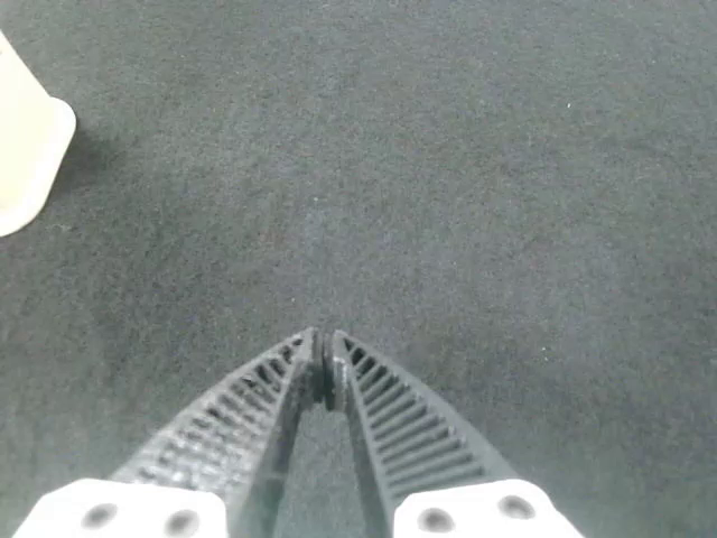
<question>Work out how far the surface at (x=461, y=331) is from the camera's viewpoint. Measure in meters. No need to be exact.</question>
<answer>0.17</answer>
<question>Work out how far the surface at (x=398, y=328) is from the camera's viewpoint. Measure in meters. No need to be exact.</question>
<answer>0.17</answer>
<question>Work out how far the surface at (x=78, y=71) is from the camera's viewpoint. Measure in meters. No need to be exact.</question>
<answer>0.24</answer>
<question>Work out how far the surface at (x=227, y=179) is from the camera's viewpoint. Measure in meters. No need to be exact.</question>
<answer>0.21</answer>
